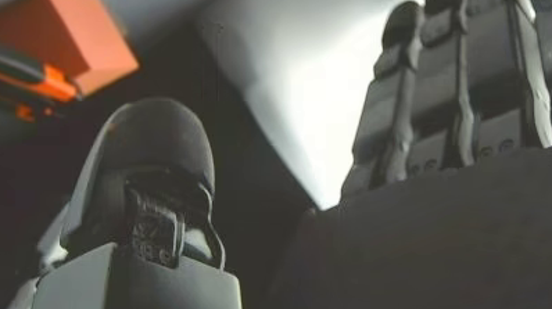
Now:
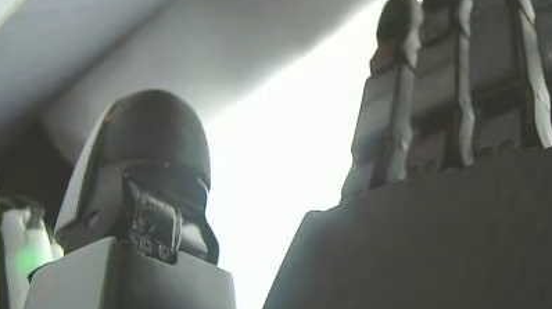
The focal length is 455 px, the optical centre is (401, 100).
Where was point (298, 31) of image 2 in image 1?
out of view
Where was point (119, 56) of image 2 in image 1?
out of view
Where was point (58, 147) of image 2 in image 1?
[212, 43]
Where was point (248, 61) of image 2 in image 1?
out of view
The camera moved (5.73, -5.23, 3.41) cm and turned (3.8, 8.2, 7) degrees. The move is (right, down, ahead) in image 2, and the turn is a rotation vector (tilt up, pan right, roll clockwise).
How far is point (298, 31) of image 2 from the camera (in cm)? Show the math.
In image 1: out of view, so can't triangulate
Estimated depth ≈ 39.8 cm
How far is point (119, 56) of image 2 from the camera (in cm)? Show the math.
In image 1: out of view, so can't triangulate
Estimated depth ≈ 43.4 cm
